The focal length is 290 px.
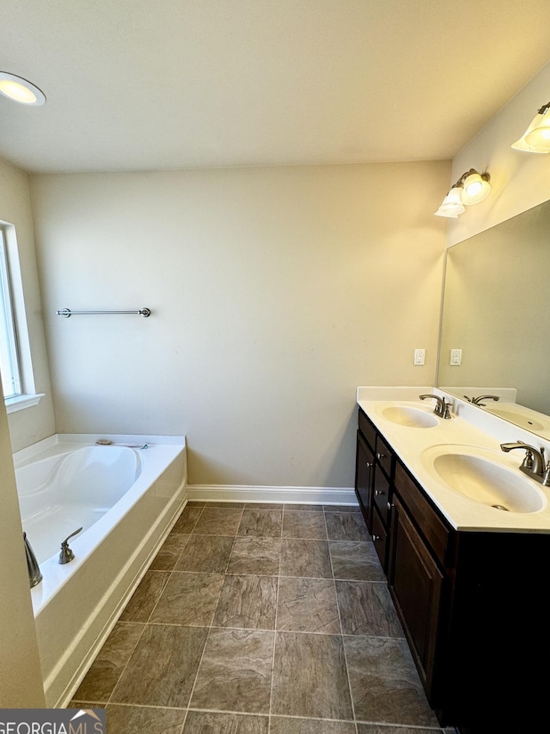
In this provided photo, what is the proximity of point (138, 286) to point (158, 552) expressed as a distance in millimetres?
1830

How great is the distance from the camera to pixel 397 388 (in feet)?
7.02

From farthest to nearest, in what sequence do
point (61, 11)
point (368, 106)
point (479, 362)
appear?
1. point (479, 362)
2. point (368, 106)
3. point (61, 11)

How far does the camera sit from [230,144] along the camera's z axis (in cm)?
176

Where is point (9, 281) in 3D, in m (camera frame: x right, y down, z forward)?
(-1.90, -0.62, 2.08)

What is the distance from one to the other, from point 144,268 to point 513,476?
8.07ft

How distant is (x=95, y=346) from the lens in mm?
2256

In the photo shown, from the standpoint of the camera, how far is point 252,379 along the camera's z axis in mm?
2204

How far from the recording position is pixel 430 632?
100 centimetres

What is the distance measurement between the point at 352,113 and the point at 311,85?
0.29 m

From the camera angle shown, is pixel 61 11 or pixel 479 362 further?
pixel 479 362

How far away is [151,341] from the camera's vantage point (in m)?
2.22

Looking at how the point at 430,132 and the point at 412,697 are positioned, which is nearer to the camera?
the point at 412,697

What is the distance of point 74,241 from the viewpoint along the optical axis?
2158mm

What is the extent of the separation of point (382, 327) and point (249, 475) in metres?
1.53

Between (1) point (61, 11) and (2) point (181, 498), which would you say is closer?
(1) point (61, 11)

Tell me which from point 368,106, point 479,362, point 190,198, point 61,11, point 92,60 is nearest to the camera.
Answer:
point 61,11

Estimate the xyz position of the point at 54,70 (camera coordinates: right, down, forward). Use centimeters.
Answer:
(-95, -128, 125)

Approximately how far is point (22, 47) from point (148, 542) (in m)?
2.41

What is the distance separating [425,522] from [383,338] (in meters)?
1.32

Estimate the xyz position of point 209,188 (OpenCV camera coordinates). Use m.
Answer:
(-0.46, -1.26, 2.04)

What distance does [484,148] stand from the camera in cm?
159

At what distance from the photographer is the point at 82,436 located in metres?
2.36
